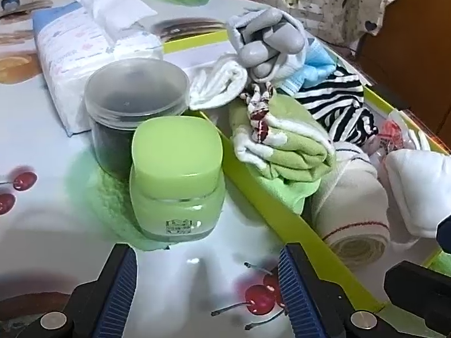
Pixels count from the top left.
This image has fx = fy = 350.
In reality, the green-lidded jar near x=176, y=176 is 48 millimetres wide.
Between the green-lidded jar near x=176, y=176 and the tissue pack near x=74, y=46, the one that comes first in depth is the green-lidded jar.
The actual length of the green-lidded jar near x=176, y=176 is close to 70 millimetres.
